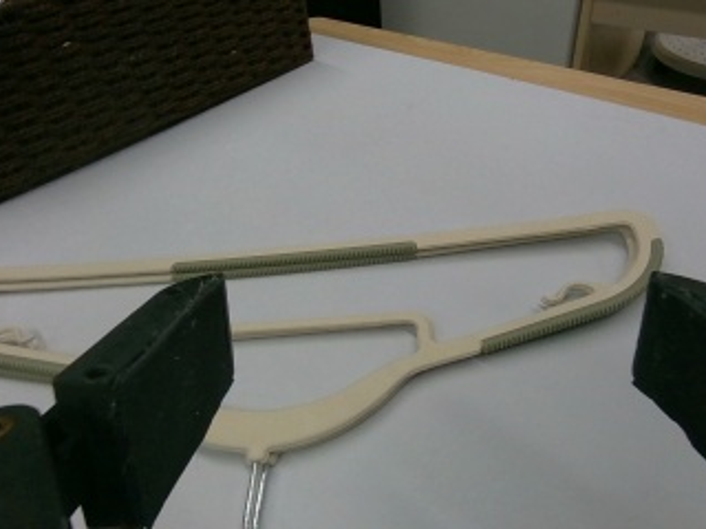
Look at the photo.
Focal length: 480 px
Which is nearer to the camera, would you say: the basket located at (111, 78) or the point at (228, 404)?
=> The point at (228, 404)
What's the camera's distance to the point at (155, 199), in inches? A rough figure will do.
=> 14 in
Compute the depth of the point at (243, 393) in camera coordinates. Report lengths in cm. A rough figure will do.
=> 23 cm
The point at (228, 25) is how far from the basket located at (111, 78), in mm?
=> 117 mm
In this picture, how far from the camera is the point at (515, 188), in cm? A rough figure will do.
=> 32 cm
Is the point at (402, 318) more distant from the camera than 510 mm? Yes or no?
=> No
